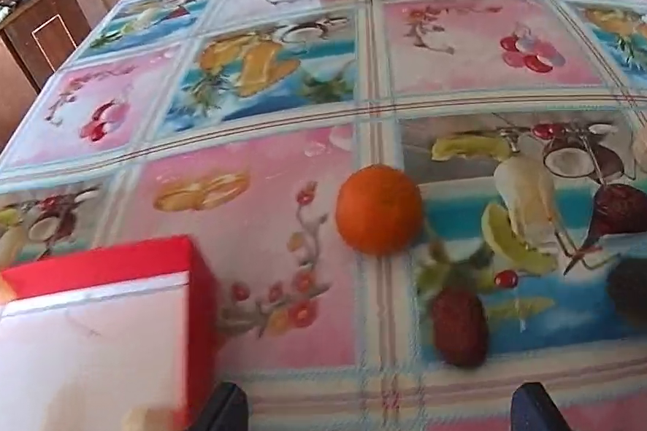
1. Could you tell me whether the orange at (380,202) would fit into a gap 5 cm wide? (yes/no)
yes
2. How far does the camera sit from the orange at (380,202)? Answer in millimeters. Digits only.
154
